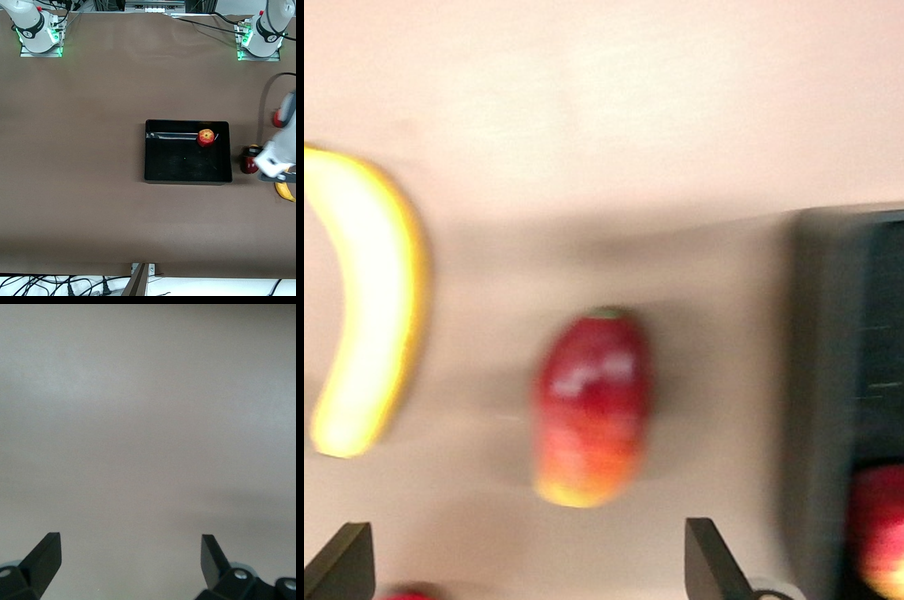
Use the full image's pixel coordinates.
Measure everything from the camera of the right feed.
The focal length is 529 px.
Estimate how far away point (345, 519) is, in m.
0.38
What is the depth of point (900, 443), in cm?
32.2
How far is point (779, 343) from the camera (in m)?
0.31
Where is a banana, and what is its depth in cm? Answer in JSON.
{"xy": [372, 291], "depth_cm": 28.6}
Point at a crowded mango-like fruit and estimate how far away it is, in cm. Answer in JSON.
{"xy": [591, 406], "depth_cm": 27.1}
